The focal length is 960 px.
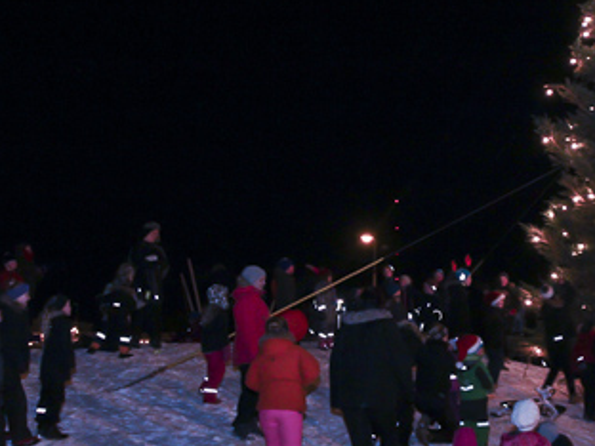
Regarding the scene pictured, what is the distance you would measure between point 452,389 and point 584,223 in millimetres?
12333

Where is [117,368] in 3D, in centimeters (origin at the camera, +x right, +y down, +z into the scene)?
(-295, 241, 1605)

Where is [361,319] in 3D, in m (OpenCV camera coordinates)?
(0.62, 0.92, 9.14)

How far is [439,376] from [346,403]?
2.33 meters

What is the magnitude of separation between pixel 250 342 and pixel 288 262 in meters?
3.56

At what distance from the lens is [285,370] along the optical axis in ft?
29.4

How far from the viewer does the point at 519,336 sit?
22.0 metres

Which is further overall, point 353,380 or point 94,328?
point 94,328

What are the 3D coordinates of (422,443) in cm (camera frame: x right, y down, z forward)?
(161, 284, 1220)

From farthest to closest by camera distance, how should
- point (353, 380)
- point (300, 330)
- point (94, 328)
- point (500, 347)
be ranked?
point (94, 328)
point (500, 347)
point (300, 330)
point (353, 380)

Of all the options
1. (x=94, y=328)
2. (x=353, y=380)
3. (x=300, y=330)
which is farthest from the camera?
(x=94, y=328)

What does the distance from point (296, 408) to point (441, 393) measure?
278 cm

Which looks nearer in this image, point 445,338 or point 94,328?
point 445,338

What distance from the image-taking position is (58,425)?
11.6 m

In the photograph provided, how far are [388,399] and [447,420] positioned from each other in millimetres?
3074

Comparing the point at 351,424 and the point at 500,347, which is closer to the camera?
the point at 351,424

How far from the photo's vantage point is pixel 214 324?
12.9m

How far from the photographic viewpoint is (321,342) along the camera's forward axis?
1941cm

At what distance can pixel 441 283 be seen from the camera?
1828 cm

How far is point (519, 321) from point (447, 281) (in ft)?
12.3

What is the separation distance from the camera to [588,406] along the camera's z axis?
15563 mm

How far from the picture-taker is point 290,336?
938 centimetres

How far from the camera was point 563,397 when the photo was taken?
1815 centimetres
